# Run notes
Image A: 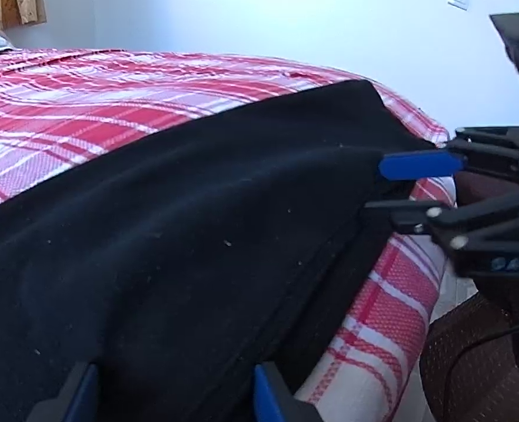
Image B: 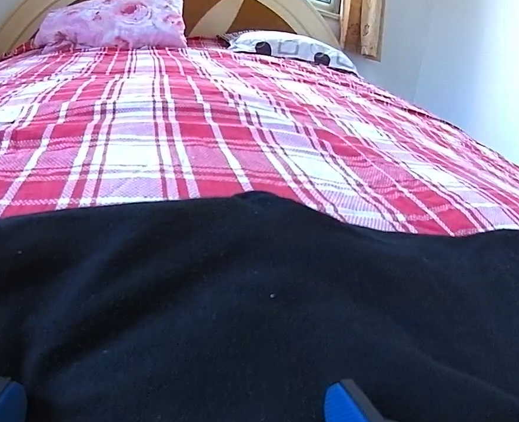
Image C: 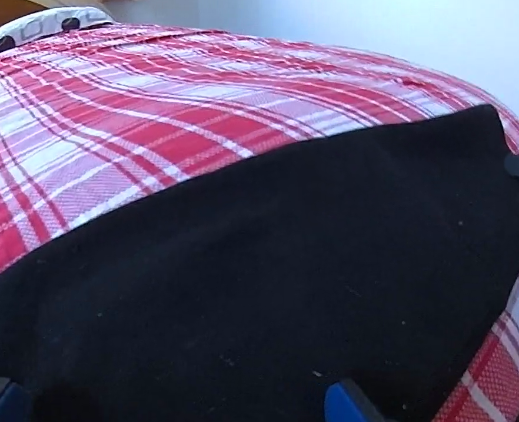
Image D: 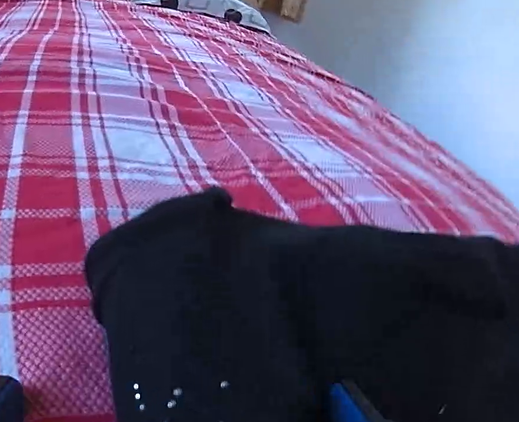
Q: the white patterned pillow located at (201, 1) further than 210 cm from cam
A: no
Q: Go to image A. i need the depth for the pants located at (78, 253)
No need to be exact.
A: 13 cm
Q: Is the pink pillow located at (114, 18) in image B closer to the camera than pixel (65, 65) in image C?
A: no
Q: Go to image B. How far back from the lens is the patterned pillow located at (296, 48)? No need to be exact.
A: 146 cm
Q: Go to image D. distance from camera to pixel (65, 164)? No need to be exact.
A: 19 cm
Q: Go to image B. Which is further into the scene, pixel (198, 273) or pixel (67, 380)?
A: pixel (198, 273)
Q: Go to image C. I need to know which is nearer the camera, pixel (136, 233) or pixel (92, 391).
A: pixel (92, 391)
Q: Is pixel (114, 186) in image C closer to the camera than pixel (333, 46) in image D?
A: yes
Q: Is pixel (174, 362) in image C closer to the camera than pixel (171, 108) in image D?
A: yes
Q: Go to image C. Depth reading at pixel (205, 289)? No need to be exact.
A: 13 cm
